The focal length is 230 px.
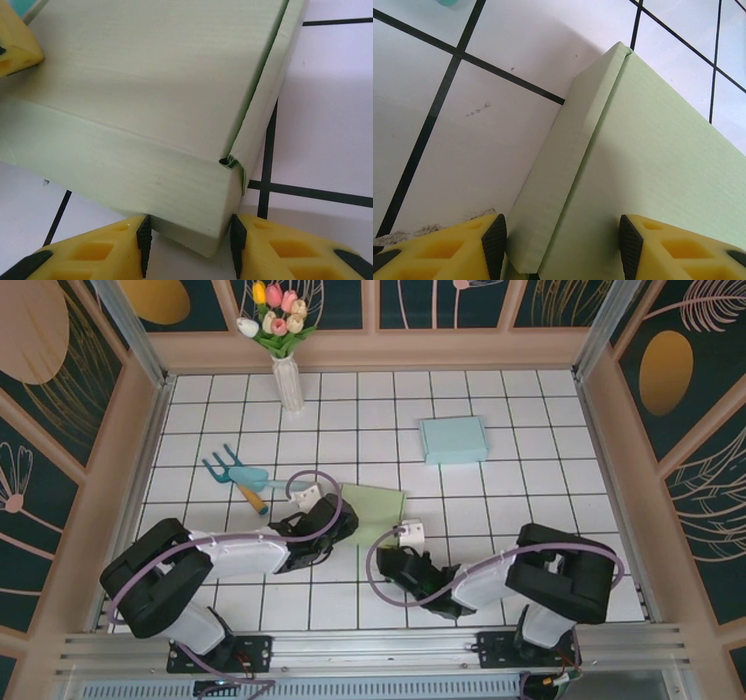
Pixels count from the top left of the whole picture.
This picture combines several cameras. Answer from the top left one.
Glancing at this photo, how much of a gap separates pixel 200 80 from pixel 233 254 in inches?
2.75

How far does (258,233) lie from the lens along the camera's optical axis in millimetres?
72

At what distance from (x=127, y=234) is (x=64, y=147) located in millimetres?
56

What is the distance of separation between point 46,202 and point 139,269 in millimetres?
78

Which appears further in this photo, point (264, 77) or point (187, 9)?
point (187, 9)

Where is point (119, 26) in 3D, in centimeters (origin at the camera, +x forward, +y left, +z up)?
(12.0, 3.5, 6.1)

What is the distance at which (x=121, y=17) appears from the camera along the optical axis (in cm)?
12.3

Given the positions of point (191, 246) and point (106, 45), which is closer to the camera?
point (191, 246)

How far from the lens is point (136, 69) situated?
104 mm

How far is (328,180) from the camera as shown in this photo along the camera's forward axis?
0.095 metres

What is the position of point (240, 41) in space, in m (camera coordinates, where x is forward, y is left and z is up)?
(0.098, -0.023, 0.043)

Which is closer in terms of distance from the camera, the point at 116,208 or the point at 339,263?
the point at 339,263

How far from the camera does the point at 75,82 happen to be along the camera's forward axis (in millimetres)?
108

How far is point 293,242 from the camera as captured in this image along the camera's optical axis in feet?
0.226

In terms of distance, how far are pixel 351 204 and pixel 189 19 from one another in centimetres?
10.7

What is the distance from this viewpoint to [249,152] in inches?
3.30

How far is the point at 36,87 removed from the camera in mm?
109
